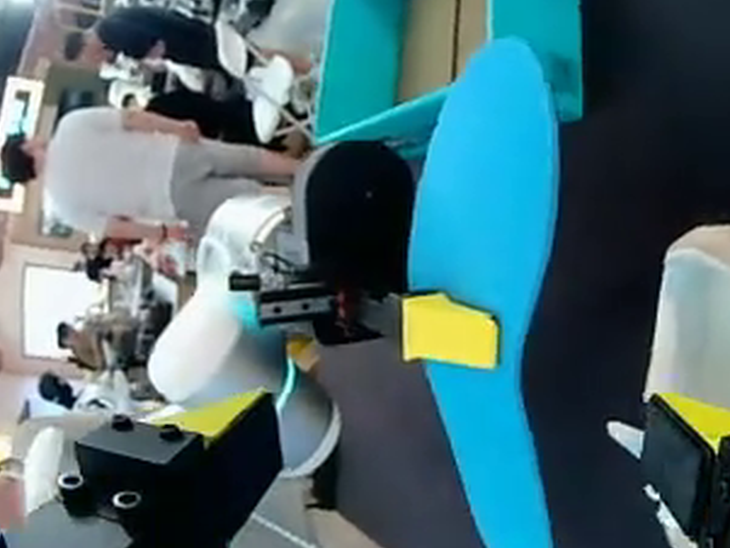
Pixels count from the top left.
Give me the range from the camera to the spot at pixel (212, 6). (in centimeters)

Roughly 409 centimeters.

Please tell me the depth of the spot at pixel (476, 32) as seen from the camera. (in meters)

The depth is 0.62 meters.

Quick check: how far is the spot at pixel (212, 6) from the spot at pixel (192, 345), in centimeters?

463 centimeters

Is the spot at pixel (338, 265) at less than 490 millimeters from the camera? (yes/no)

Yes.

